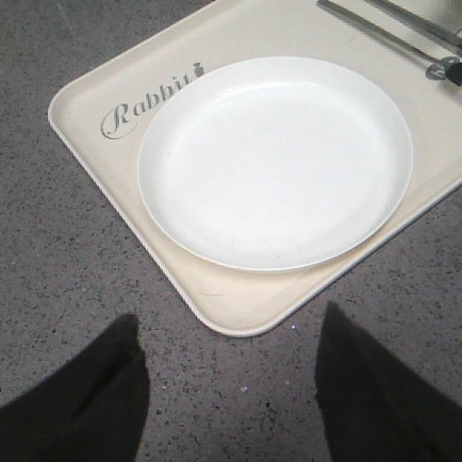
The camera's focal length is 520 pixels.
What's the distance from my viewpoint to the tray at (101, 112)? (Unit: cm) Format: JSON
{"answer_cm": 41.6}
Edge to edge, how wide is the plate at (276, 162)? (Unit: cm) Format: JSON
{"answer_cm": 18.1}
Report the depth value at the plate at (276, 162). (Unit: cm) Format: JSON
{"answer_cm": 36.4}
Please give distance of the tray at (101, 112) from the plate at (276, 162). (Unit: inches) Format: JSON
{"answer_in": 6.0}
